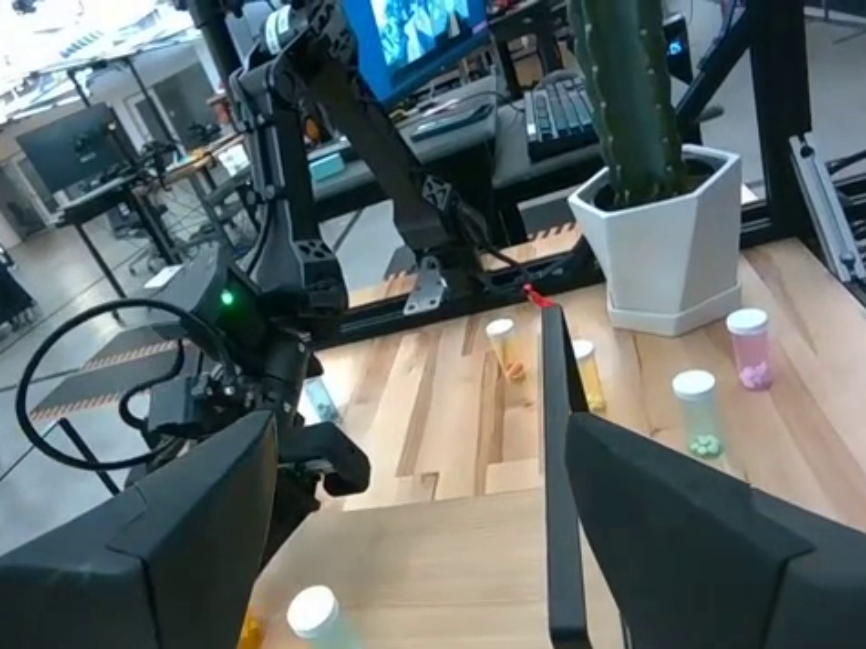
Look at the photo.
(1) Could you estimate how far the bottle at (318, 622) is from the camera (cm)? A rough figure will do. Use a full sentence.
Solution: Relative to the camera, the bottle at (318, 622) sits at a depth of 30 centimeters.
(2) Could you estimate how far the cap at (748, 321) is from the camera (cm)? A rough figure will do. Use a full sentence.
Solution: Relative to the camera, the cap at (748, 321) sits at a depth of 44 centimeters.
(3) The bottle at (318, 622): lateral and vertical shift needed to align the TCP (cm)? A rough figure will do. Use a full sentence.
Solution: To face the bottle at (318, 622) head-on, the hand should translate 4 centimeters left and 19 centimeters down.
